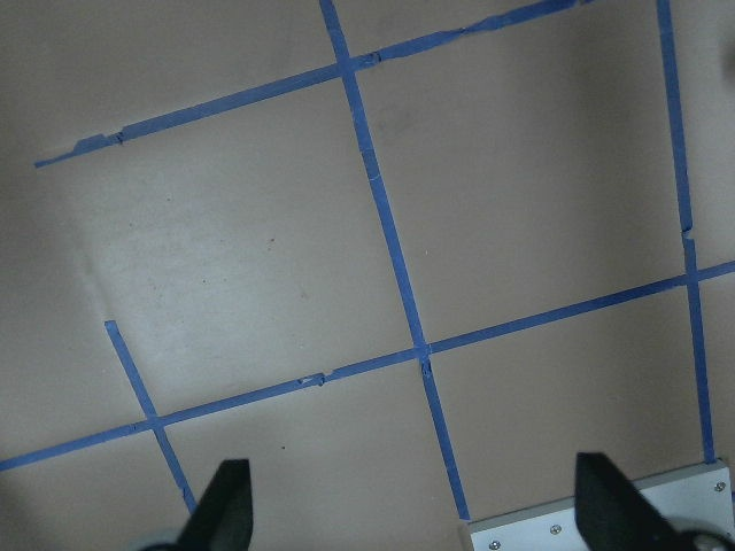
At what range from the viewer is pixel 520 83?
1.319 ft

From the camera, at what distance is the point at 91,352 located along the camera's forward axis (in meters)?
0.451

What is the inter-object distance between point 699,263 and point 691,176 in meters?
0.076

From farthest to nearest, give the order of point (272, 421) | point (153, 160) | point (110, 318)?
1. point (272, 421)
2. point (110, 318)
3. point (153, 160)

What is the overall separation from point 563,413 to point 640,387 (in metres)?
0.073

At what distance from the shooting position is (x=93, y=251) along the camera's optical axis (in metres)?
0.426

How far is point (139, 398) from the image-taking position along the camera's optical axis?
46.5cm

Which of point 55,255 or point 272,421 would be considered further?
point 272,421

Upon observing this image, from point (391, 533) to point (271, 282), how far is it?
0.908ft

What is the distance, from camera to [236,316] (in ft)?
1.465

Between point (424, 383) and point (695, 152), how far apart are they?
0.292 metres

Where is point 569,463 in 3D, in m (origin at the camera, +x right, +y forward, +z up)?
(0.185, 0.502, -0.181)

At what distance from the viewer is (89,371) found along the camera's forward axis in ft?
1.494

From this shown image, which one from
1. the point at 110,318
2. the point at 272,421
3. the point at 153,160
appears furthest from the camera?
the point at 272,421

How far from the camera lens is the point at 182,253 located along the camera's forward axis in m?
0.429

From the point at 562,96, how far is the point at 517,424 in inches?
11.25

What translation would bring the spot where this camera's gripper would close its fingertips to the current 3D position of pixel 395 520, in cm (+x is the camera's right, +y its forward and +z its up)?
(1.0, 35.3, -18.0)

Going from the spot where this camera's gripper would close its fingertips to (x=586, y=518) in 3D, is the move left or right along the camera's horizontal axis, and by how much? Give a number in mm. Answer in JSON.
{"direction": "right", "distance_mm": 45}

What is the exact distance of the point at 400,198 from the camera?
1.389 ft

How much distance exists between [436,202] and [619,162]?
0.148 meters

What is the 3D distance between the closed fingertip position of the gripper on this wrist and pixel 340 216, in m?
0.288

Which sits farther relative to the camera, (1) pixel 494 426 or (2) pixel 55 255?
(1) pixel 494 426

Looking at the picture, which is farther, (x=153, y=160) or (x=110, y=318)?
(x=110, y=318)

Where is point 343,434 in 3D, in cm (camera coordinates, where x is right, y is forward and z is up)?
(-2.7, 48.3, -14.8)

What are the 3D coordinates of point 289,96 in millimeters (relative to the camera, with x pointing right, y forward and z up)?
(-63, 398, 132)

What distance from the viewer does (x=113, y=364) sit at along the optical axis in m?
0.454

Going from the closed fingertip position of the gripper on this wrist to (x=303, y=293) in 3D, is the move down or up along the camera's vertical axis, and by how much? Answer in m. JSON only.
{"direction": "up", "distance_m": 0.042}
